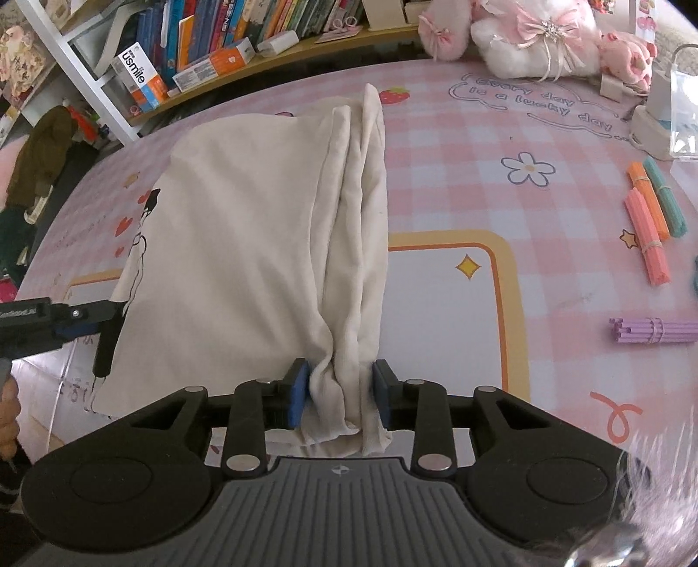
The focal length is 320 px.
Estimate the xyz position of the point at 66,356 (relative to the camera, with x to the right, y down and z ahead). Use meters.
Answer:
(-0.314, 0.077, 0.274)

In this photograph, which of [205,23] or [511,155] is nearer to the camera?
[511,155]

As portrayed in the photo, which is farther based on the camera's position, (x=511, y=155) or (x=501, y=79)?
(x=501, y=79)

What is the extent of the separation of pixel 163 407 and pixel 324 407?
0.07 metres

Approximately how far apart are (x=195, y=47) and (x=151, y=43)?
110 millimetres

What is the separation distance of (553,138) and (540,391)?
0.721ft

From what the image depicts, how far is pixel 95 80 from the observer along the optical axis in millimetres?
422

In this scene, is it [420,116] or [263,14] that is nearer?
[420,116]

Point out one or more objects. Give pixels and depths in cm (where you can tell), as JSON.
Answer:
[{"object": "pink checked table mat", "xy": [458, 144], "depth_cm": 24.3}, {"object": "cream T-shirt", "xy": [244, 244]}, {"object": "white box", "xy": [667, 114]}]

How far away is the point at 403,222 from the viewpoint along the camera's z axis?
218mm

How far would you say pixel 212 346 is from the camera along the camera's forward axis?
174 millimetres

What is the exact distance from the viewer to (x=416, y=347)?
172mm

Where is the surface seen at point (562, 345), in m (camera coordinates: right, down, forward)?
(0.122, 0.030, 0.145)

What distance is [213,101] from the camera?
569 mm

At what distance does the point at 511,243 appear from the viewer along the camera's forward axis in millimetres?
184

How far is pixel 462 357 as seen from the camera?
0.16 meters

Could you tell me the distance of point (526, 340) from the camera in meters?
0.15

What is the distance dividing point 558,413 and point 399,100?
1.055ft
